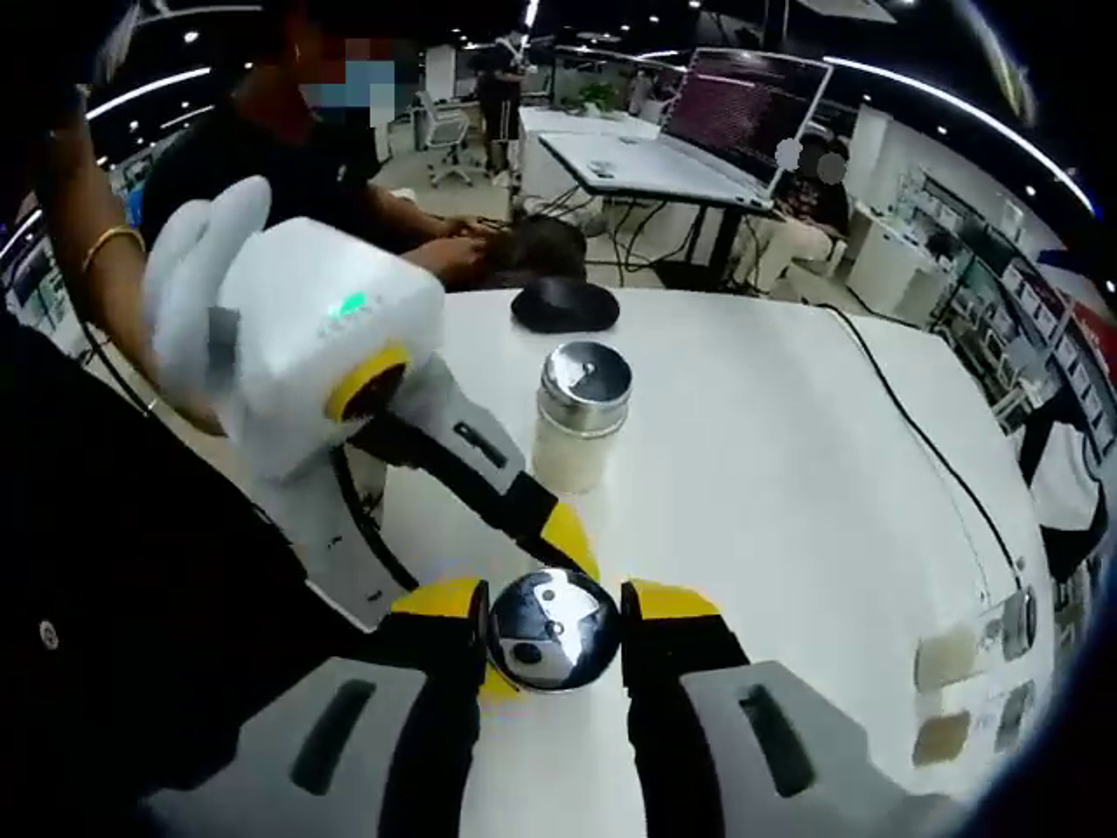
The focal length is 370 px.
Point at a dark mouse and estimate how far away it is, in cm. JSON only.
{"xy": [552, 304], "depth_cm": 32.3}
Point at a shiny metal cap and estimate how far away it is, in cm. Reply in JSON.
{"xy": [587, 376], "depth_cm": 17.2}
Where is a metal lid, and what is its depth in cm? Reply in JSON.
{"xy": [552, 620], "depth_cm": 10.1}
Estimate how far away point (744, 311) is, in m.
0.391
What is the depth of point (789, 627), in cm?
17.3
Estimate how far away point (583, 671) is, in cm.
9.4
